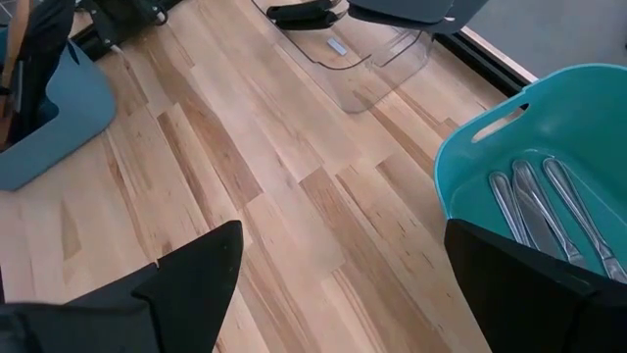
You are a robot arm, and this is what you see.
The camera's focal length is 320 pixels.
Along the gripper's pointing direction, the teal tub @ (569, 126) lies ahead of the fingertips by 22 cm.
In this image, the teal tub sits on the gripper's right.
